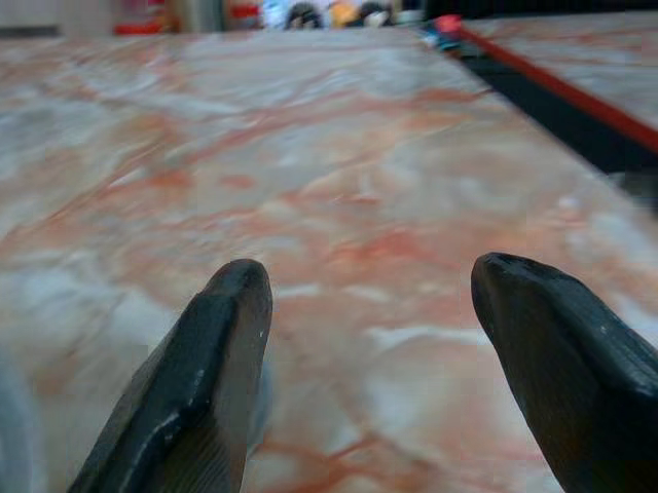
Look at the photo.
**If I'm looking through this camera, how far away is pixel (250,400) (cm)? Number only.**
8

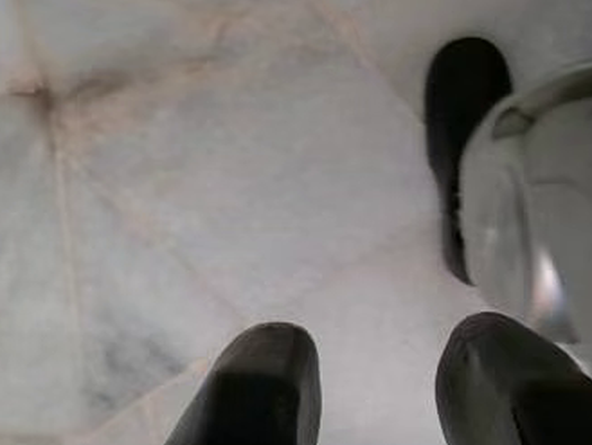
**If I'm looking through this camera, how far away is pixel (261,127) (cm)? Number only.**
63

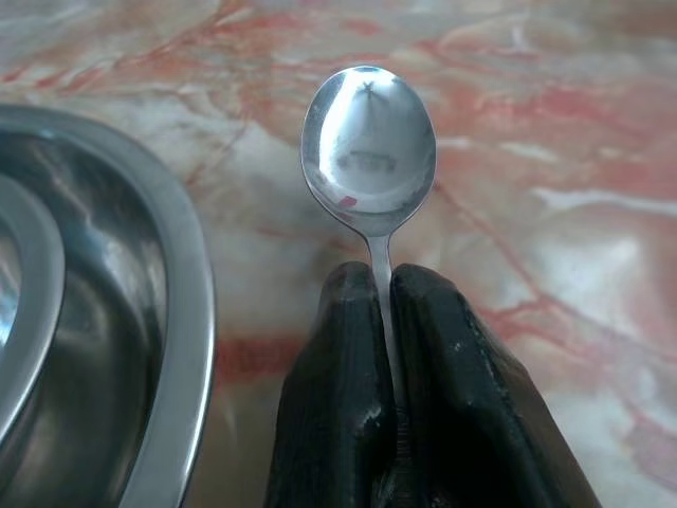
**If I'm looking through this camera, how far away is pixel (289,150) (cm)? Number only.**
17

